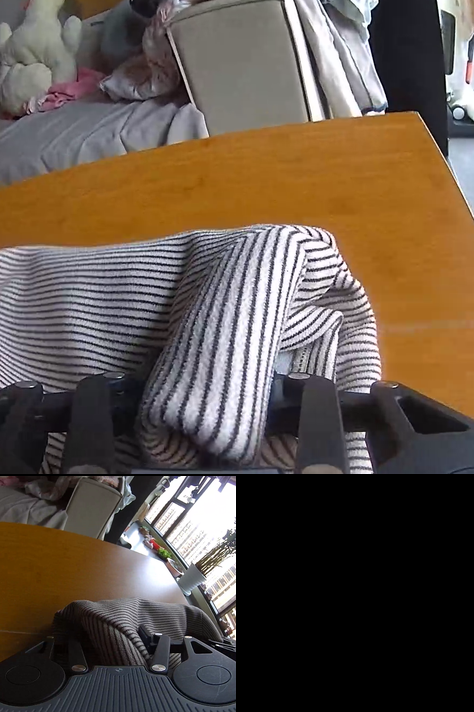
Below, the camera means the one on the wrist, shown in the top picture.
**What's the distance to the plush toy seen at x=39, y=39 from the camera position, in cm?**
approx. 126.4 cm

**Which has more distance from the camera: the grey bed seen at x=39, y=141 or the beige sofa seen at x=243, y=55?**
the grey bed

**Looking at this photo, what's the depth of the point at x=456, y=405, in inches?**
approx. 5.4 in

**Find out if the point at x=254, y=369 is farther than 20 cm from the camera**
no

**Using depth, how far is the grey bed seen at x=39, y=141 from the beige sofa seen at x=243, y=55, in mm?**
approx. 649 mm

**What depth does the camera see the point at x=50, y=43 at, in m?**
approx. 1.262 m

